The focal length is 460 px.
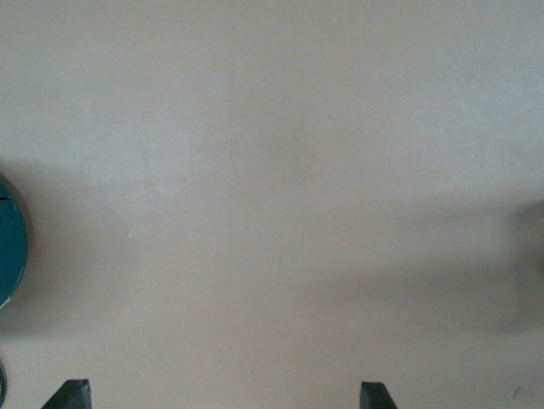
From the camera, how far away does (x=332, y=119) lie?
0.601 metres

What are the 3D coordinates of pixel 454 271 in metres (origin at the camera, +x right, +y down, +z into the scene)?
(0.244, 0.090, 0.614)

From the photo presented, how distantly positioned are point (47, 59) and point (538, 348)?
758 mm

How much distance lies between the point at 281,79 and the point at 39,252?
396 mm

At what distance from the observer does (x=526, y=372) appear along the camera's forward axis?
2.042 ft

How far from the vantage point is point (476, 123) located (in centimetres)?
60.5

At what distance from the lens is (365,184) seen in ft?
1.989

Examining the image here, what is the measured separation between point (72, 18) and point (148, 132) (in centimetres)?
17.2

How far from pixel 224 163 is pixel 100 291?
24.2 cm

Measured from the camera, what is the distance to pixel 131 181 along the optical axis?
60.0 centimetres

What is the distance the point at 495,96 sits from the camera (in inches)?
23.76

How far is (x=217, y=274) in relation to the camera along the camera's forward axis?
608 millimetres

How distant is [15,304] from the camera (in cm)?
60.6

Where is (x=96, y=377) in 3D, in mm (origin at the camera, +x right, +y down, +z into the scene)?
(-246, 242, 613)

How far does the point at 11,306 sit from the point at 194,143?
33.9 centimetres

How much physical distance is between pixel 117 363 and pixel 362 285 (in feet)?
1.163

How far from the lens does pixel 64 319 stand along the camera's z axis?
60.8cm

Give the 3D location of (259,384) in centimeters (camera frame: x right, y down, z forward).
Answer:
(-1.8, 25.0, 61.7)
